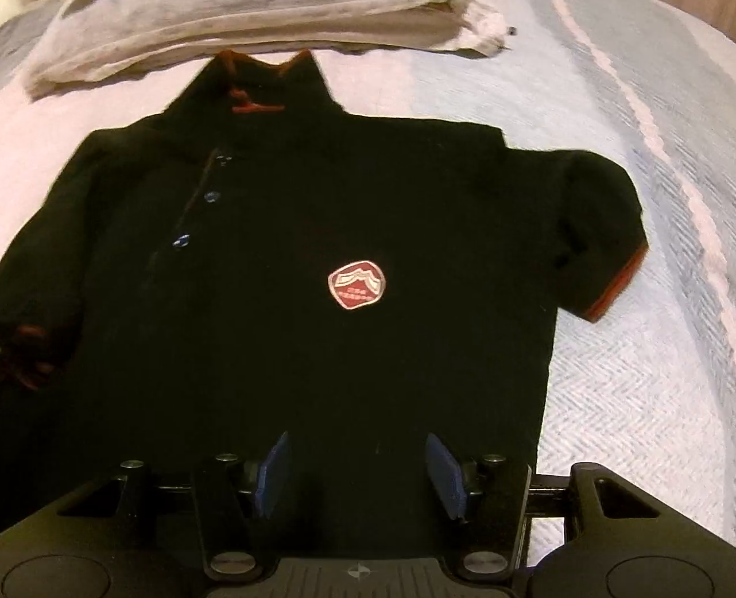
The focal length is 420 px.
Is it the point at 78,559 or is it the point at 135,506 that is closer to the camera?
the point at 78,559

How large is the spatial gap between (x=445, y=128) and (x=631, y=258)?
17.2 centimetres

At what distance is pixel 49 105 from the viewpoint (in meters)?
0.505

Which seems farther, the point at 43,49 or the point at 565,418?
the point at 43,49

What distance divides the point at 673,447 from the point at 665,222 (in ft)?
0.666

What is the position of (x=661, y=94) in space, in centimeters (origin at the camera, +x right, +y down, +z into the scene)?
(38.8, -27.6, 42.7)

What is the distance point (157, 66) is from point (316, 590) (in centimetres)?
67.5

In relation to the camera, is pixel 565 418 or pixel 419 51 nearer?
pixel 565 418

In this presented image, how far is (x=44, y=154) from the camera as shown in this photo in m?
0.428

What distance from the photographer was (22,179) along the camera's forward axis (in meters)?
0.404

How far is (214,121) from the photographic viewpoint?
1.138ft

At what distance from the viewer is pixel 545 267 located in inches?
10.53

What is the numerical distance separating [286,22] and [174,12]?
165 mm

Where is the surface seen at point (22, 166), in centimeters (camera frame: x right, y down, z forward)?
(-45.7, -18.8, 42.1)

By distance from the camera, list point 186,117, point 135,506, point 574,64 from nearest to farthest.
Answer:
point 135,506 < point 186,117 < point 574,64

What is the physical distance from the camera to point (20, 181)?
40.4 cm

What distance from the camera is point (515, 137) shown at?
0.367 meters

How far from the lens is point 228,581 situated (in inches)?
1.96

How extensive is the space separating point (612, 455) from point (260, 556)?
0.234m

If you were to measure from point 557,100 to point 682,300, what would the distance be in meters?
0.259

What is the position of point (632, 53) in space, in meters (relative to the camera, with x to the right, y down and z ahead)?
(0.411, -0.387, 0.496)

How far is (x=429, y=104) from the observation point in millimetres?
401

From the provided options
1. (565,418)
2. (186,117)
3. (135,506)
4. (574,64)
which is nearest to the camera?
(135,506)
